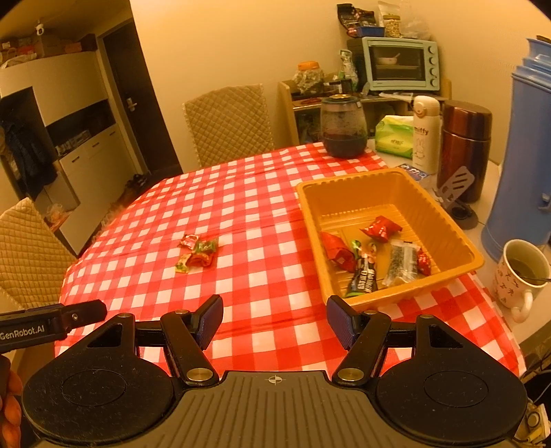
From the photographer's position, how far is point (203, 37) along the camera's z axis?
3.639ft

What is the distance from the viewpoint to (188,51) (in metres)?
1.148

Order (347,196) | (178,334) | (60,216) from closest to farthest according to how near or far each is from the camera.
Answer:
(178,334) < (347,196) < (60,216)

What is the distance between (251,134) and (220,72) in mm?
453

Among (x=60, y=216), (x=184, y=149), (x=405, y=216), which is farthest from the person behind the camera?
(x=60, y=216)

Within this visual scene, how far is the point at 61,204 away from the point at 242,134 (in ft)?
6.403

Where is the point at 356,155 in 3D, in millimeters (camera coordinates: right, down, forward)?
(222, -222, 650)

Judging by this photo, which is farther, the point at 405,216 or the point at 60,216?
the point at 60,216

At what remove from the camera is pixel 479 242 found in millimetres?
349

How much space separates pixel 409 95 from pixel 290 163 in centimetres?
91.0

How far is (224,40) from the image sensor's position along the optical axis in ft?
3.712

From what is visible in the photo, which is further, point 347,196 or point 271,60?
point 271,60

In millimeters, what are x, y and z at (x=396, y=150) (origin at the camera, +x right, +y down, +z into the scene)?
(335, -241, 623)

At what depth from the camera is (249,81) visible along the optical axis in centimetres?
129.3

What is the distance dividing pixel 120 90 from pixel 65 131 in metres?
1.018

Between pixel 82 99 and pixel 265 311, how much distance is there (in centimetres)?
307.0

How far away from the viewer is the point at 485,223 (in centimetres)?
37.5

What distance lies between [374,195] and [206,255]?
0.333m

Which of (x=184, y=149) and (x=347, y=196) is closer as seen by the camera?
(x=347, y=196)

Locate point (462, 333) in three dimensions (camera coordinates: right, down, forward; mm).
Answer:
(238, 120, 246)

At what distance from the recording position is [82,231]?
1942 millimetres

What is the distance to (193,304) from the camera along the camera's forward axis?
1.245ft

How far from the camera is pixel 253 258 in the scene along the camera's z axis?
0.433 meters
